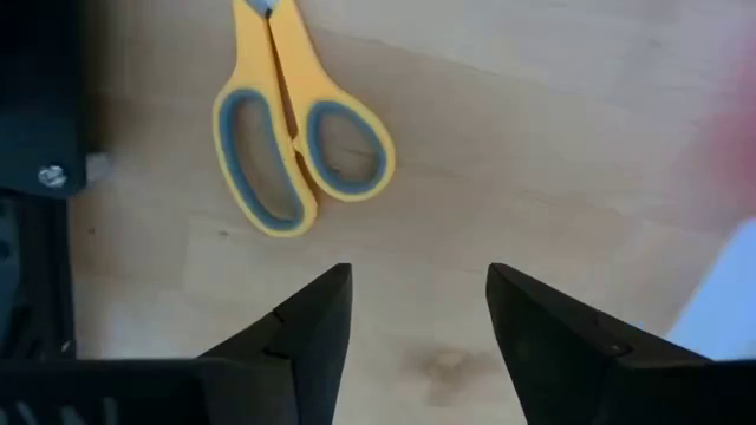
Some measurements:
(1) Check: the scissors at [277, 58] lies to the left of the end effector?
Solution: Yes
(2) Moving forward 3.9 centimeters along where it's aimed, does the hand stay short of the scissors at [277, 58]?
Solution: Yes
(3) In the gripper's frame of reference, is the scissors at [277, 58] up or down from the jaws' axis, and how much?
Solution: 6.3 centimeters up
